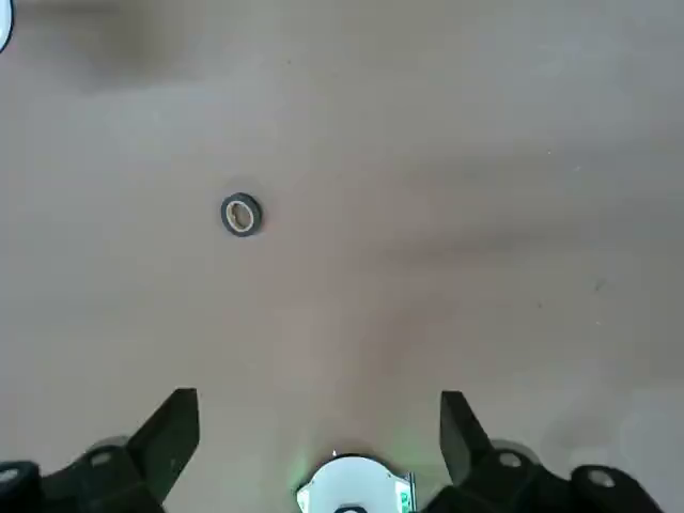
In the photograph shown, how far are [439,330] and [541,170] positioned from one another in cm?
25.6

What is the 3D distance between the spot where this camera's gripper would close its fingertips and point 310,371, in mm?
482

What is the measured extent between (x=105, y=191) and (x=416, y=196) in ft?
1.34

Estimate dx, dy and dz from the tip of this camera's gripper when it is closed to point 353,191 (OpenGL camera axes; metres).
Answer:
(0.020, 0.142, -0.383)

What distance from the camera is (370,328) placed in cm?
60.0

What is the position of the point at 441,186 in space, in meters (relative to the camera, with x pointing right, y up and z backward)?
(0.127, 0.099, -0.537)

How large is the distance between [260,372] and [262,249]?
193 millimetres

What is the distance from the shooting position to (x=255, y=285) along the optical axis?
579 millimetres

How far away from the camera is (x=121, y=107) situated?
0.51 meters

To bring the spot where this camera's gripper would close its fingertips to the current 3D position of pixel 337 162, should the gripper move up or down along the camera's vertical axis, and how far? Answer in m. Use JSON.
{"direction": "up", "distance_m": 0.177}

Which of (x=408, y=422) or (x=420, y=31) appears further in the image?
(x=408, y=422)

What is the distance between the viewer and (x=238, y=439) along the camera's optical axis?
0.66 m

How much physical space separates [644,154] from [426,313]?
346mm

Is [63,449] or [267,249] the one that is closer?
[267,249]

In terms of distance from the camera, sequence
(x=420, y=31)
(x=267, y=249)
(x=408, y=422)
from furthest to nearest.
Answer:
(x=408, y=422)
(x=267, y=249)
(x=420, y=31)

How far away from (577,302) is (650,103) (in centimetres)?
27.0

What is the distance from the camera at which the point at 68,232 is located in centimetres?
55.8

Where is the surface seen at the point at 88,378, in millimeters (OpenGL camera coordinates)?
(-391, -178, -628)

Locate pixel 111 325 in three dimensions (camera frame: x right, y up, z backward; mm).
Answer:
(-338, -92, -600)

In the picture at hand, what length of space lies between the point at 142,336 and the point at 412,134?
18.64 inches

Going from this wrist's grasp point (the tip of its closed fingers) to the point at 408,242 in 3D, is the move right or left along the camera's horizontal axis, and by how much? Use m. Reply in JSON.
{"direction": "right", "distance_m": 0.096}

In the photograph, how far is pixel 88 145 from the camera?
523mm

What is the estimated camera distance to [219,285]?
58.0cm

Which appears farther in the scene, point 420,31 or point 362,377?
point 362,377

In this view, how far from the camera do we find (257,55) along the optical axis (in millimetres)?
490

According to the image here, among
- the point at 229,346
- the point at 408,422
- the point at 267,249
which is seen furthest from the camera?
the point at 408,422

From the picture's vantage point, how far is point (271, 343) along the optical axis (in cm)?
60.8
